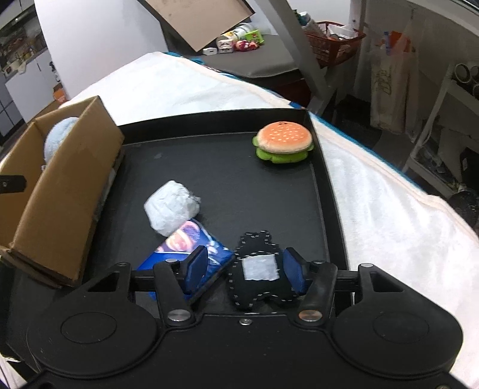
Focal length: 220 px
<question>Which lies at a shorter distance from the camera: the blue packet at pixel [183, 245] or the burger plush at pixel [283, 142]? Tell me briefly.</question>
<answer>Should be the blue packet.</answer>
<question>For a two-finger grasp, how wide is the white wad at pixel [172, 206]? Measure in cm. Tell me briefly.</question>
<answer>Something like 5 cm.</answer>
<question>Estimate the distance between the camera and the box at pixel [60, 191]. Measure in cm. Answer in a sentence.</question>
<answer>The depth is 15 cm.</answer>
